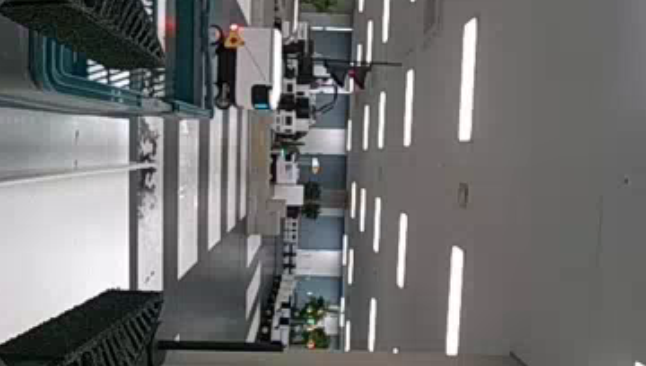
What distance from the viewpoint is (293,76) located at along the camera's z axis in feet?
29.12

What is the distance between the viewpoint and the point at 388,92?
806.1 cm

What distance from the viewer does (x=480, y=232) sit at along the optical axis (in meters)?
3.80

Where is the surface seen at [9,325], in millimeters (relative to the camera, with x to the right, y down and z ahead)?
(-300, 137, 359)

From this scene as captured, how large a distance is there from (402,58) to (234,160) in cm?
375.0

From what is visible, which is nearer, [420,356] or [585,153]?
[585,153]

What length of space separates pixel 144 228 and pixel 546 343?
9.187 feet

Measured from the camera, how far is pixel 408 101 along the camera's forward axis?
652.5cm

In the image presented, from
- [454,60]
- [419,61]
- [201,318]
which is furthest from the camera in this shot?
[419,61]

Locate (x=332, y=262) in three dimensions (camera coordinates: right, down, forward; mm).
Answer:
(311, 2641, 12936)

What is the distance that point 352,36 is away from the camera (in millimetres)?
12051

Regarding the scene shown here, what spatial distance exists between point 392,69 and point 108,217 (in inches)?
310.57

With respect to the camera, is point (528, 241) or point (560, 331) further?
point (528, 241)

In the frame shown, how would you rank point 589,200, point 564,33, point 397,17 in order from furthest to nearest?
point 397,17, point 564,33, point 589,200

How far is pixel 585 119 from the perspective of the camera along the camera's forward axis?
240.8cm

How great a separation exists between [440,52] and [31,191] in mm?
5331

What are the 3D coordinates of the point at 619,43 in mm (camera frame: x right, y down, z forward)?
(1623, -764, 2164)

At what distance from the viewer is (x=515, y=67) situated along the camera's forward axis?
324.1 cm

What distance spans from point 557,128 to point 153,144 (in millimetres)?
2709

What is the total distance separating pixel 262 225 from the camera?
6.67 m

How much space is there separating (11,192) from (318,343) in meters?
10.11

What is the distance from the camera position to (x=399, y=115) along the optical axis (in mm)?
7148
